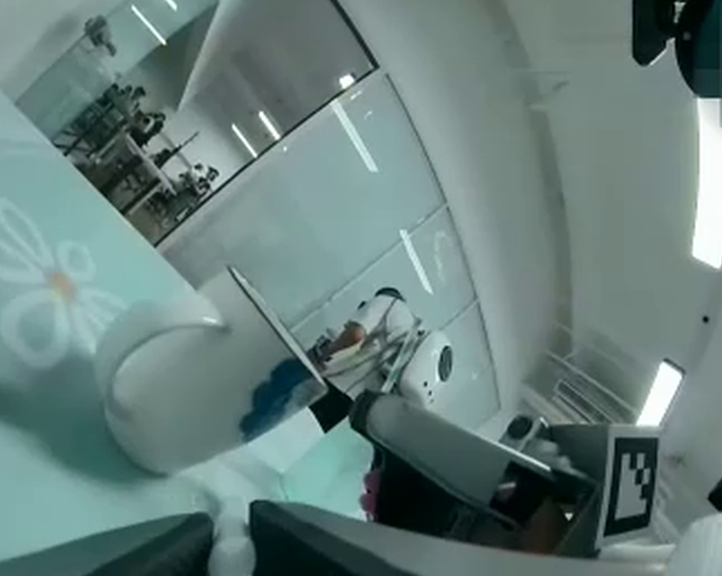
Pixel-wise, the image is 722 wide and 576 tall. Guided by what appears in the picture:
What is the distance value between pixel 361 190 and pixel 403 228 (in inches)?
18.40

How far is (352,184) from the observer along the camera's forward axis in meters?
2.235

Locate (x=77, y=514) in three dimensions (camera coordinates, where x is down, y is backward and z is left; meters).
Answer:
(0.080, -0.071, 0.092)

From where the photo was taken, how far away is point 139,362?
112mm

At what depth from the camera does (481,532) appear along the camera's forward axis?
0.162 metres

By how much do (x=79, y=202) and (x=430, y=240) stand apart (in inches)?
103.53

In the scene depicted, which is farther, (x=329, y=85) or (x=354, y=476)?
(x=329, y=85)

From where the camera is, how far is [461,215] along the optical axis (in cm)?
280.2

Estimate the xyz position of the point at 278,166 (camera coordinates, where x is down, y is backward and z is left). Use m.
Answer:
(-0.726, -1.931, 0.446)

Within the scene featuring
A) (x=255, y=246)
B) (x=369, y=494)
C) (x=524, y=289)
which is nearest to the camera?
(x=369, y=494)

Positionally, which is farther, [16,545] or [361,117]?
[361,117]

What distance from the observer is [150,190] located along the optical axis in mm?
3174

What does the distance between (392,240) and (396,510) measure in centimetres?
244.3

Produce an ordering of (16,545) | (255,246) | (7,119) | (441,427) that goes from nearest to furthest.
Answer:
(16,545) < (441,427) < (7,119) < (255,246)

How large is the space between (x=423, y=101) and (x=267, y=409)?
8.360 ft

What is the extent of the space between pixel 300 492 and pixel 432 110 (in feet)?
8.346

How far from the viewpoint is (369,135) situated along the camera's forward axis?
7.158 feet

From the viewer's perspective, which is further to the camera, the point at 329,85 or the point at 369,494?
the point at 329,85

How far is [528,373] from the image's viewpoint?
447.7 centimetres

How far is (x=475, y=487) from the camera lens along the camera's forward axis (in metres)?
0.149

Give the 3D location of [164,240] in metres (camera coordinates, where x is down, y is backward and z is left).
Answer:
(-0.309, -1.695, 1.083)

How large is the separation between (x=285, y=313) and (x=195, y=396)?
2258 millimetres

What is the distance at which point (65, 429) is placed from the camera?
9.1cm
